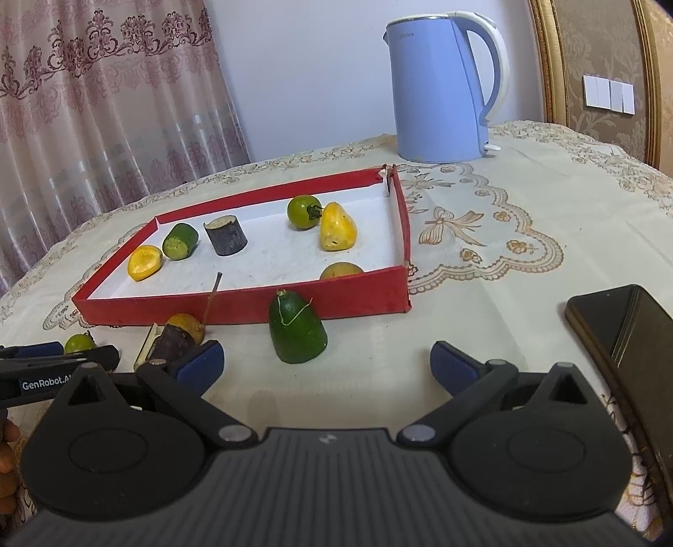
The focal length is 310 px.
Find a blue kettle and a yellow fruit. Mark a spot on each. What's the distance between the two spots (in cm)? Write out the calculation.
Blue kettle: pixel (442, 116), depth ≈ 39.1 cm
Yellow fruit: pixel (337, 227), depth ≈ 25.5 cm
Difference across the image ≈ 24.0 cm
Depth difference = 39.1 - 25.5 = 13.6 cm
Distance = √(difference across the image² + depth difference²) = √(24.0² + 13.6²) = 27.6 cm
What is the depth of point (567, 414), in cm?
4.9
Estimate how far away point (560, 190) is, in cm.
28.4
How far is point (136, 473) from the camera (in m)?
0.04
